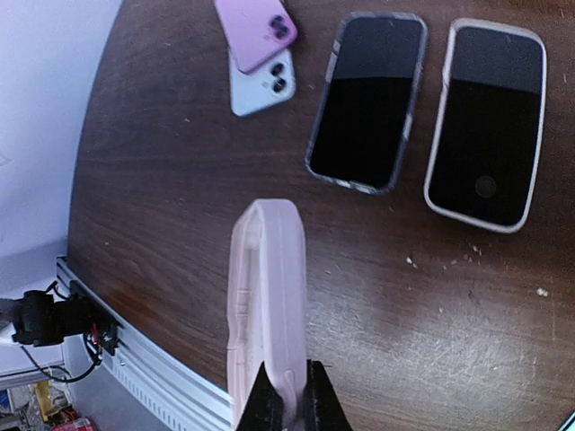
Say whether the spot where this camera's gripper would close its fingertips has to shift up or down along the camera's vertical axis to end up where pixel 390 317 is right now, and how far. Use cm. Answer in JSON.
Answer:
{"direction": "down", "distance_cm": 2.3}

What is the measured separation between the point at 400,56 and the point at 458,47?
4.7 cm

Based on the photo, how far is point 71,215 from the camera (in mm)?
514

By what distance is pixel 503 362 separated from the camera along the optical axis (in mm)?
165

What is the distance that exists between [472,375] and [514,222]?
115 millimetres

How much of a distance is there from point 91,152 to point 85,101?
0.17 meters

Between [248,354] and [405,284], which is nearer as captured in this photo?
[248,354]

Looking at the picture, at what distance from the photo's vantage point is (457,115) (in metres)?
0.18

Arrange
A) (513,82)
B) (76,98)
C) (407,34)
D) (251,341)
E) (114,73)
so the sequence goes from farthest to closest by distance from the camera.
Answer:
(76,98)
(114,73)
(407,34)
(513,82)
(251,341)

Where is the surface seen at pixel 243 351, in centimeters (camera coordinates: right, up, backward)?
(-2.4, -6.9, -14.2)

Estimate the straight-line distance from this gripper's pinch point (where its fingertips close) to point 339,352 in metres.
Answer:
0.15

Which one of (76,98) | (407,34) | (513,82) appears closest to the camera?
(513,82)

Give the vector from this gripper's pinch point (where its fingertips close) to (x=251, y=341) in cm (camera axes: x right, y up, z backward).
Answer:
(-2.1, -0.7, -4.5)

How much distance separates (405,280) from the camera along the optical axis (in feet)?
0.68

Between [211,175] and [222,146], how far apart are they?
0.03 metres

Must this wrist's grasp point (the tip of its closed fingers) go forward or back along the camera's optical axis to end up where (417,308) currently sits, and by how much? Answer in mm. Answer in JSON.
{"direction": "forward", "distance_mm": 110}

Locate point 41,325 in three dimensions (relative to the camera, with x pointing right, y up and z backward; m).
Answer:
(-0.377, -0.169, -0.329)

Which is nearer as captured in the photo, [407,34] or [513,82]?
[513,82]

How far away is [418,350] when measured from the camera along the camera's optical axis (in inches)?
7.80

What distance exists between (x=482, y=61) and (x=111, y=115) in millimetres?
523

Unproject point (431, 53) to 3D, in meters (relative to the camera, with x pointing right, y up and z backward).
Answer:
(0.110, 0.126, -0.201)

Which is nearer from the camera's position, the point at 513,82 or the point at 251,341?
the point at 251,341

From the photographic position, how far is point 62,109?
495 mm

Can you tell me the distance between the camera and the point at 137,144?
387 millimetres

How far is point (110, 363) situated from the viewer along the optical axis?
416 millimetres

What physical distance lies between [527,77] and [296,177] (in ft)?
0.66

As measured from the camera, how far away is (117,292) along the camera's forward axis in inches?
15.78
